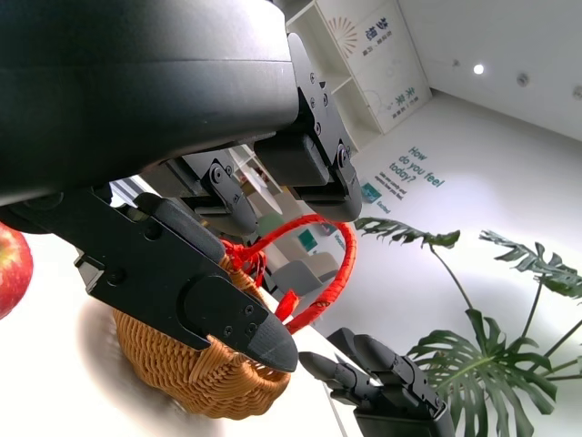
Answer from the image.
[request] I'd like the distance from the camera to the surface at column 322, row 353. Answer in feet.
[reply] about 2.8ft
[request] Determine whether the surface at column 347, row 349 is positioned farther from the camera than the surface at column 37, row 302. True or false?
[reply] true
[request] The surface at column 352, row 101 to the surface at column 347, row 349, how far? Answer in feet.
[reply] about 9.0ft
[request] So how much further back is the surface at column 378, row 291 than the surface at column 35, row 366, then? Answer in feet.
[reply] about 9.2ft
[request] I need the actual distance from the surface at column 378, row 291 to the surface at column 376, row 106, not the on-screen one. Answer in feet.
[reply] about 6.9ft
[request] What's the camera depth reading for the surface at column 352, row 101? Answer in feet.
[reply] about 13.2ft
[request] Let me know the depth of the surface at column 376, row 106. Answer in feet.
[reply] about 13.1ft
